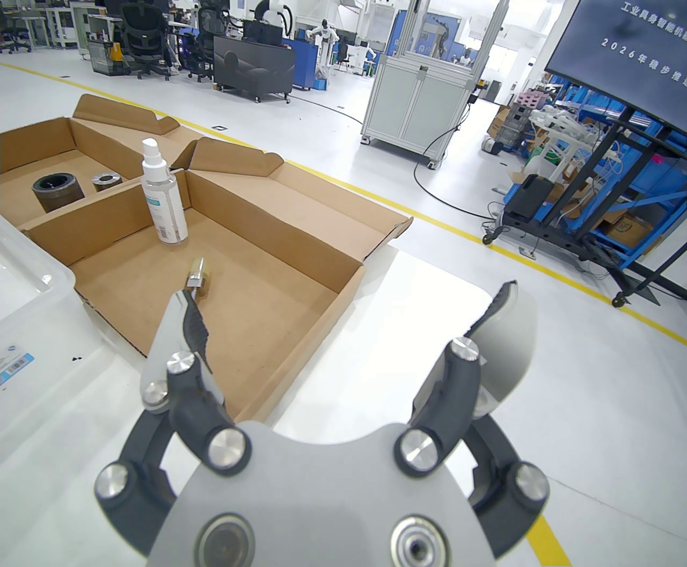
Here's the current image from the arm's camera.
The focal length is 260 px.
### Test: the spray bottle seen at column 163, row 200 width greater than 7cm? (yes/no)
No.

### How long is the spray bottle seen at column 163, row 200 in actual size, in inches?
Roughly 5.6in.

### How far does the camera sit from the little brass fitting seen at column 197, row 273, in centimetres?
Roughly 32.5cm.

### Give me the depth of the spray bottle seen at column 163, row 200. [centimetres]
Roughly 32.7cm.

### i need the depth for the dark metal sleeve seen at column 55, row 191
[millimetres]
Roughly 310mm.

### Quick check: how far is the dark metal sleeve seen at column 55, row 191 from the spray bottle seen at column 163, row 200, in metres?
Roughly 0.143m.

